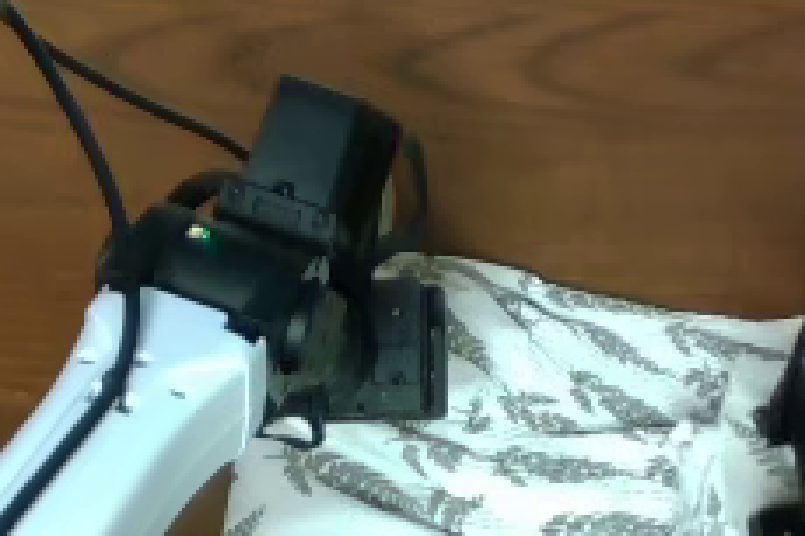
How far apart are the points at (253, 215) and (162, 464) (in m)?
0.15
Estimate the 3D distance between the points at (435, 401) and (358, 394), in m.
0.04
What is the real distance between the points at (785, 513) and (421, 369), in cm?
20.1
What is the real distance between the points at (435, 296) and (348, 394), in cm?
7.1
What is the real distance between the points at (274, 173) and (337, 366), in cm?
10.0
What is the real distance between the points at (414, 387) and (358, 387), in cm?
2.6
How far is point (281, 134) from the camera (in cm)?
64.3
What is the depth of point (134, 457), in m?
0.52
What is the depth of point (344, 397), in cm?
75.7
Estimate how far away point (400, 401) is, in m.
0.76
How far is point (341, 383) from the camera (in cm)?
73.0
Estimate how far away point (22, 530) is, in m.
0.49
